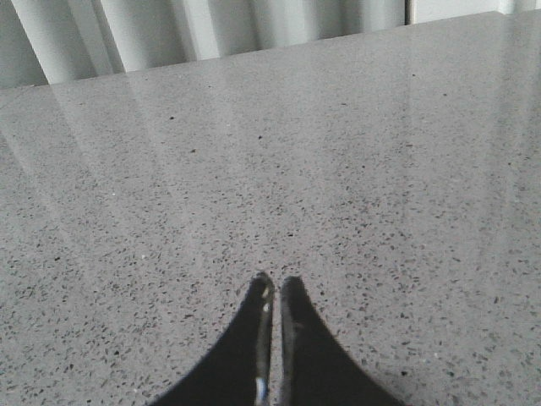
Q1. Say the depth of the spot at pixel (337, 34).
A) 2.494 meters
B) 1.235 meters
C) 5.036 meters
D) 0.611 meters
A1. D)

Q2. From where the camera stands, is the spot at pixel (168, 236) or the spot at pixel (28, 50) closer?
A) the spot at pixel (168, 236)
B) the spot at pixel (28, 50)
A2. A)

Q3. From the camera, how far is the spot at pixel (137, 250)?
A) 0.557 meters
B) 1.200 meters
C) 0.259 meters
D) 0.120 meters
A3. C)

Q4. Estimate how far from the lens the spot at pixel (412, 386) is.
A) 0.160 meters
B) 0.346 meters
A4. A)

